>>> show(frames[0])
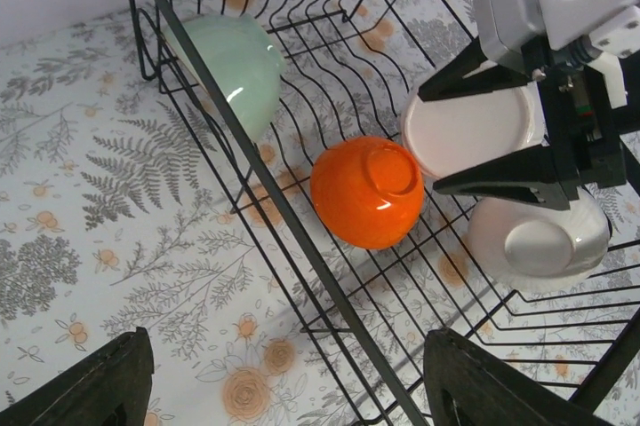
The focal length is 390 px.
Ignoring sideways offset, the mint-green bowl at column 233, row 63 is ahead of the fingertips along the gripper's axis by 24 cm.
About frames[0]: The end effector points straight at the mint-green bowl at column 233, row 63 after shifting 4 cm left and 5 cm up.
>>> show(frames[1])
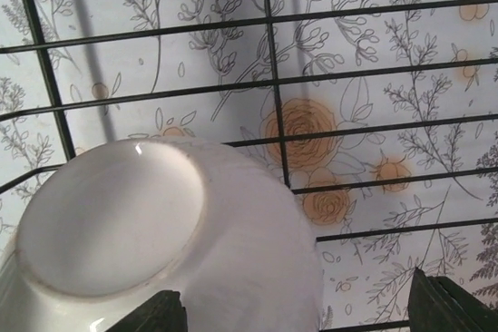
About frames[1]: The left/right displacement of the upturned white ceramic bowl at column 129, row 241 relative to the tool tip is 4 cm left.
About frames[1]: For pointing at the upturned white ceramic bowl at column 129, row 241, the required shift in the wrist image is up.
